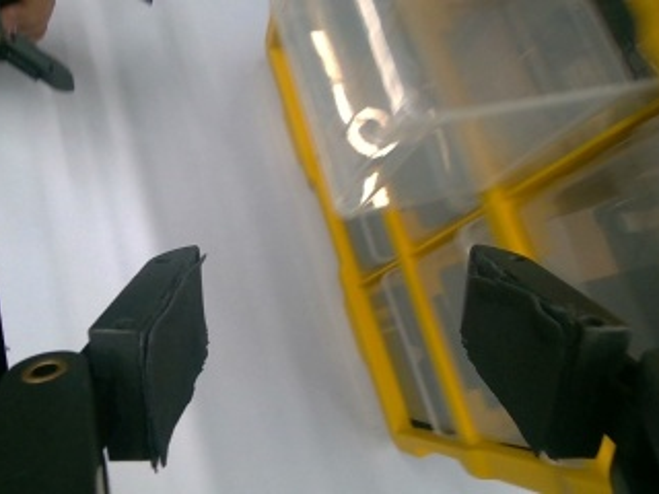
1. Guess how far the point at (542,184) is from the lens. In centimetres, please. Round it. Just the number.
19
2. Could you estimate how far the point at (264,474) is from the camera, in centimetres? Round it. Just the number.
34
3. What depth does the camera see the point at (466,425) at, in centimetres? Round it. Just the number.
27
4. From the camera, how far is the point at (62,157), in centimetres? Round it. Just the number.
37
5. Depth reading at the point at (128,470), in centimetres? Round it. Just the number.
32
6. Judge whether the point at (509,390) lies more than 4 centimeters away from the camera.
yep
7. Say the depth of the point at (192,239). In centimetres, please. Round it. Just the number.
38
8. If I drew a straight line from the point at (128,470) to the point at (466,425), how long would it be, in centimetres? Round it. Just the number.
24
